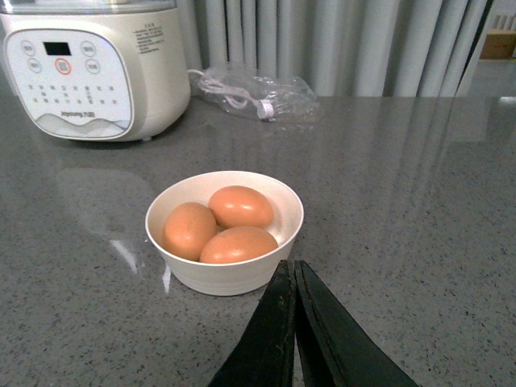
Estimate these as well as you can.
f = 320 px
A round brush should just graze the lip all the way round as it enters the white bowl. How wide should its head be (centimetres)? approx. 11.1 centimeters
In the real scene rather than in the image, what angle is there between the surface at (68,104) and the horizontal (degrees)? approx. 89°
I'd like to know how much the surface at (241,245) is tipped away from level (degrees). approx. 11°
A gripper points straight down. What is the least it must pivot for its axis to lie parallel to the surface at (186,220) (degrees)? approx. 78°
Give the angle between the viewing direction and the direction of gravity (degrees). approx. 57°
